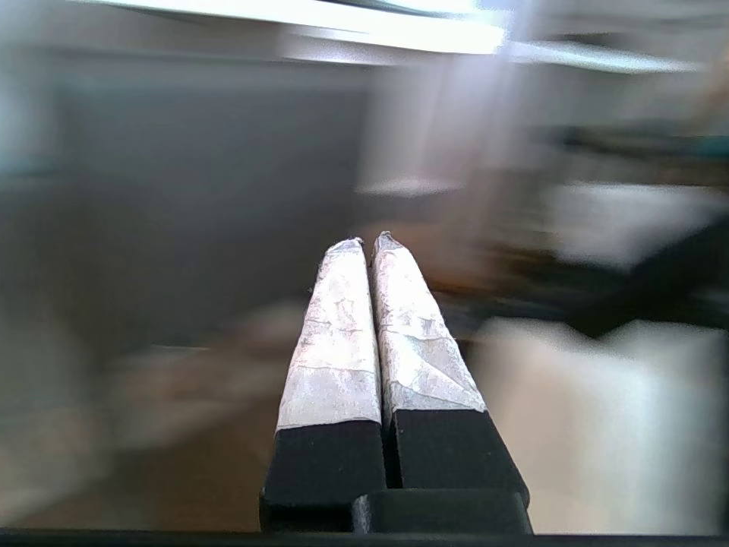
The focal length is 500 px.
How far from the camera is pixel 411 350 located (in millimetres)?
90

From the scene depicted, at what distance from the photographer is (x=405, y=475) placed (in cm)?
6.9

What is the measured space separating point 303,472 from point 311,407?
0.012 meters

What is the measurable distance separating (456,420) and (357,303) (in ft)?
0.114

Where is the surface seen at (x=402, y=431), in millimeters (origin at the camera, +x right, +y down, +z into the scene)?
(6, 24, 75)

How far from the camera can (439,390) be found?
3.26 inches

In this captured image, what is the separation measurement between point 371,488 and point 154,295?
407mm

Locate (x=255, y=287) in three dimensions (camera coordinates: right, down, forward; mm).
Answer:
(-115, 15, 512)

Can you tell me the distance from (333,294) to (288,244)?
0.423m

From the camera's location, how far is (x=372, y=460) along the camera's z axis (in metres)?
0.071

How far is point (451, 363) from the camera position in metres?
0.089

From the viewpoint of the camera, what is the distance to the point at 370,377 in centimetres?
8.6

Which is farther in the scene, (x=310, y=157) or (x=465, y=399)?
(x=310, y=157)

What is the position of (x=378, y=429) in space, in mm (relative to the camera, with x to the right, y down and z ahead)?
(2, 24, 76)

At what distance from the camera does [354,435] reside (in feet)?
0.246

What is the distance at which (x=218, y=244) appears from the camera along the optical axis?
0.453 meters

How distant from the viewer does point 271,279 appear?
52.5 cm

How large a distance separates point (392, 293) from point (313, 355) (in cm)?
2.3

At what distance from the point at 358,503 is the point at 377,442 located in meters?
0.011
